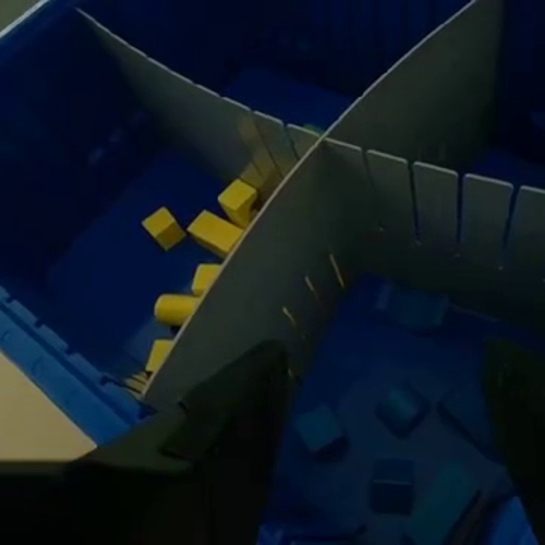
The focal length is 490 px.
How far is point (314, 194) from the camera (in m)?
0.345
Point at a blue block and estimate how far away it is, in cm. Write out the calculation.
Location: (391, 486)
Edge pixels: (372, 484), (414, 487)
Size in pixels = sqrt((414 - 372)^2 + (487 - 484)^2) = 42 px
Physical size: about 3.2 cm
Distance = focal length * physical size / size in pixels = 490 * 3.2 / 42 = 37.3 cm
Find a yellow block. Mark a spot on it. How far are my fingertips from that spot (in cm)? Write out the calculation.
Where the fingertips would meet: pixel (387, 362), depth: about 11.0 cm
Yellow block: pixel (162, 226), depth: about 52.7 cm
Ahead = object depth - fingertip depth = 52.7 - 11.0 = 41.7 cm
Right of the fingertips: about -20.4 cm
Down from the fingertips: about -7.3 cm
Distance = sqrt(ahead^2 + right^2 + down^2) = sqrt(41.7^2 + (-20.4)^2 + (-7.3)^2) = 47.0 cm
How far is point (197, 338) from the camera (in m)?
0.283
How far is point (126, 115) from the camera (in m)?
0.554
